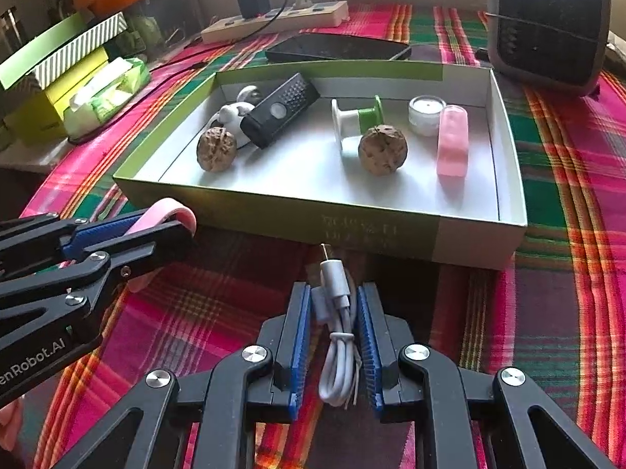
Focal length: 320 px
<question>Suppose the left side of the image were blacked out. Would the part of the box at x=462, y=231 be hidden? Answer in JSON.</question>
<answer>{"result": "no"}</answer>
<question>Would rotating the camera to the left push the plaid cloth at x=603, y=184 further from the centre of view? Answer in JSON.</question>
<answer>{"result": "yes"}</answer>
